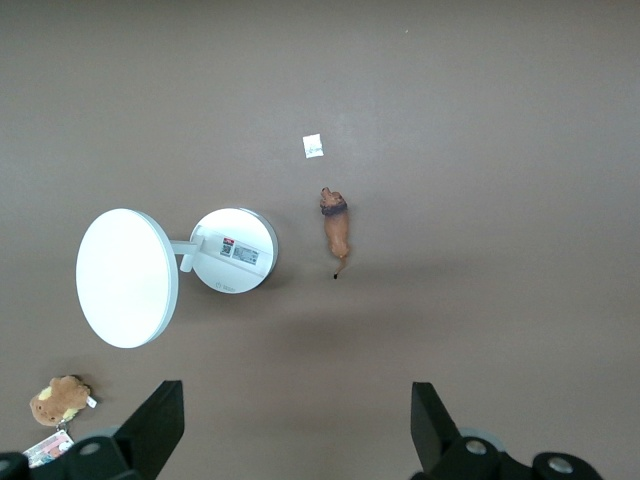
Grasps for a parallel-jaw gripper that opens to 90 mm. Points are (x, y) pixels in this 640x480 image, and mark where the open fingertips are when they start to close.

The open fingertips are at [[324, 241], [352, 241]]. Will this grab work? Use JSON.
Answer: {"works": true}

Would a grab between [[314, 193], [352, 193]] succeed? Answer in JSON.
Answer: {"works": true}

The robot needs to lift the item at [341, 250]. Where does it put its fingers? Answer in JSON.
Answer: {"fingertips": [[315, 214], [353, 213]]}

